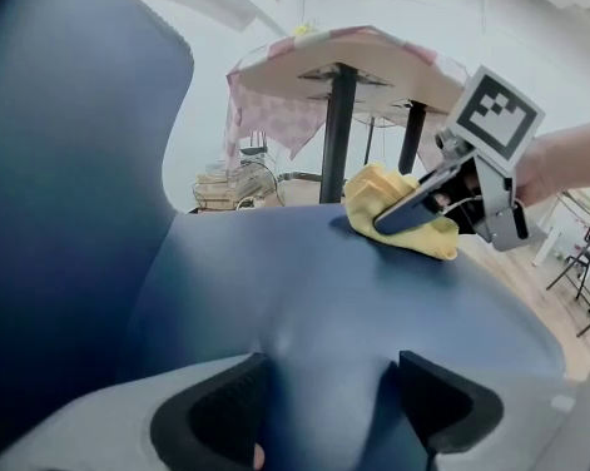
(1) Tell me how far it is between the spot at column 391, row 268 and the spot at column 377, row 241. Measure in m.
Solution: 0.049
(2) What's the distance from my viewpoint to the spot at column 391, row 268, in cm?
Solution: 17.1
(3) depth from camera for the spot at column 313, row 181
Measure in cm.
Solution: 228.0
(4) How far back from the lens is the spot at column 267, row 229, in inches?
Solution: 9.4
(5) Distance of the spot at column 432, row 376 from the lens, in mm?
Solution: 47
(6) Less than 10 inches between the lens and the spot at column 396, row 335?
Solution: yes
